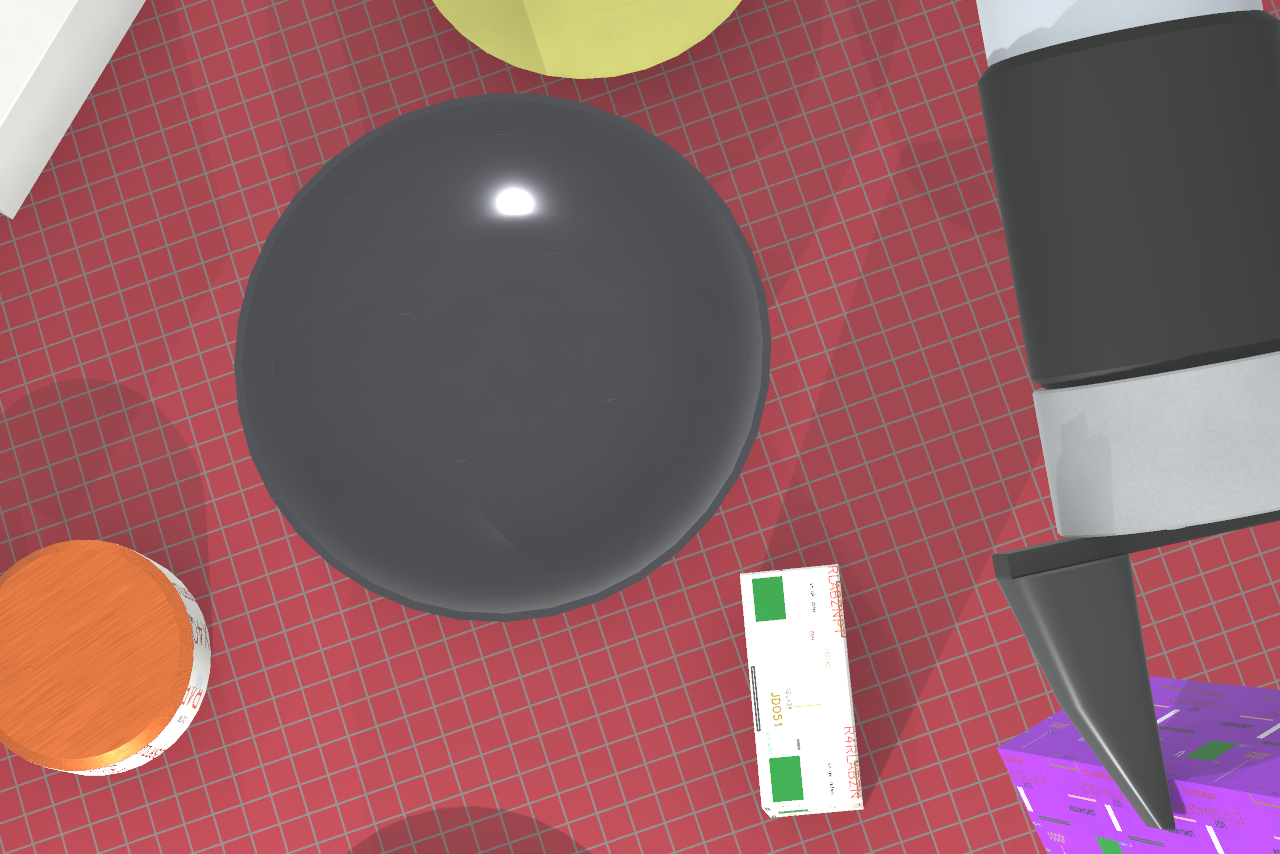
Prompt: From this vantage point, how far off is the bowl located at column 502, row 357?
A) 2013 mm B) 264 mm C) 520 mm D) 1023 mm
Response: D) 1023 mm

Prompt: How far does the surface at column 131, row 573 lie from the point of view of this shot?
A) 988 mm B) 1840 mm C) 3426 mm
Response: A) 988 mm

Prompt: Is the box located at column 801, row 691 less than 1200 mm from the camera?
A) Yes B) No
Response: A) Yes

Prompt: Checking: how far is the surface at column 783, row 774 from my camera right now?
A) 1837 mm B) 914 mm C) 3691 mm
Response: B) 914 mm

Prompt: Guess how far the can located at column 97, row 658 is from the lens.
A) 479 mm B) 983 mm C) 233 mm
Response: B) 983 mm

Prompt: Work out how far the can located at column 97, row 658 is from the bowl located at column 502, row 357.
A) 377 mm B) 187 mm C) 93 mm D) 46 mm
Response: B) 187 mm

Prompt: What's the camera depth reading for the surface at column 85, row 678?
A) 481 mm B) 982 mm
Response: B) 982 mm

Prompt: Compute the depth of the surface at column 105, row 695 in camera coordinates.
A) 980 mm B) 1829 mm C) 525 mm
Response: A) 980 mm

